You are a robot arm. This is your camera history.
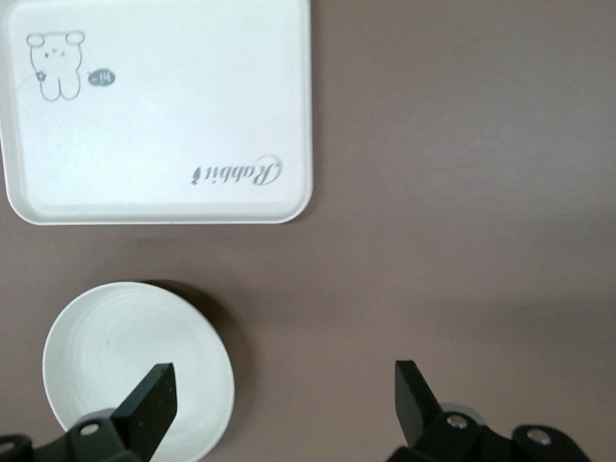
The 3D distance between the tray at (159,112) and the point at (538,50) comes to 0.336 metres.
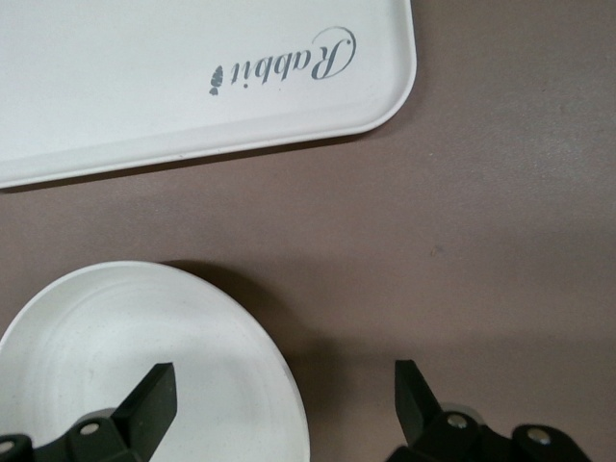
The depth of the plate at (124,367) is 0.229 metres.
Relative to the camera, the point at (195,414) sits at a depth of 0.222 metres.
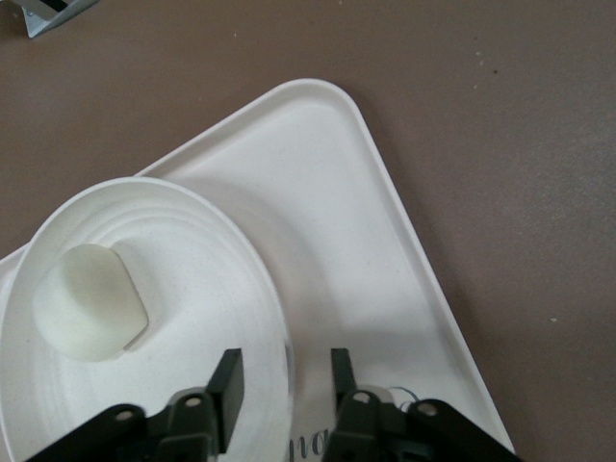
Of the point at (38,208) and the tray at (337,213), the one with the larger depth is the point at (38,208).
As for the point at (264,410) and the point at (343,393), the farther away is the point at (264,410).
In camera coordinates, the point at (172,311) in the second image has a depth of 0.220 metres.
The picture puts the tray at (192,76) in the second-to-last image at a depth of 0.219 metres.
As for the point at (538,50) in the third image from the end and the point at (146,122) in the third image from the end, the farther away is the point at (146,122) in the third image from the end.
